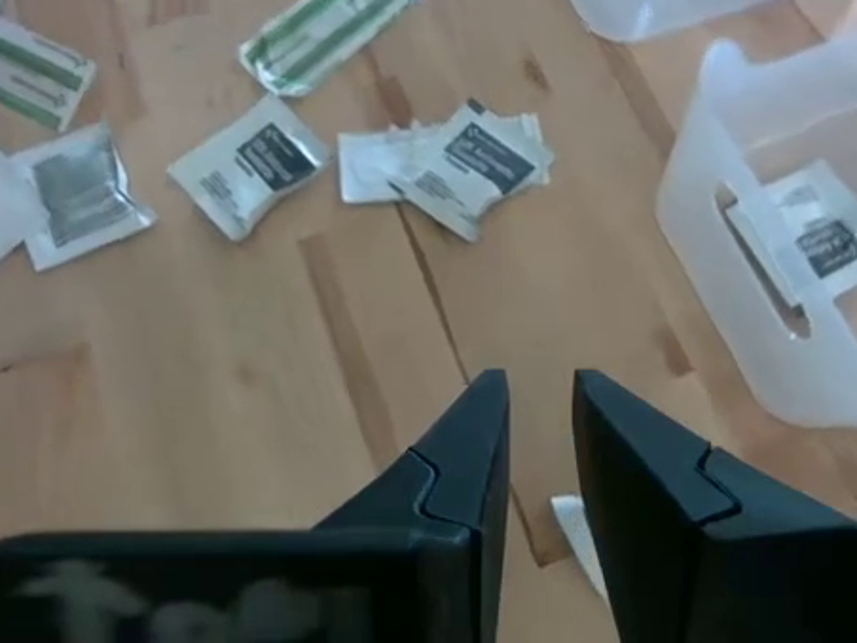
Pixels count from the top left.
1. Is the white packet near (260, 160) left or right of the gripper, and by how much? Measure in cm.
Roughly 11.2 cm to the left.
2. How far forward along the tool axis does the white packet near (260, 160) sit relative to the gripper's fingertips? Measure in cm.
17.4 cm.
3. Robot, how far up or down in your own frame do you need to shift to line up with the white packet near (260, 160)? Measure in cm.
Offset is 1.8 cm up.
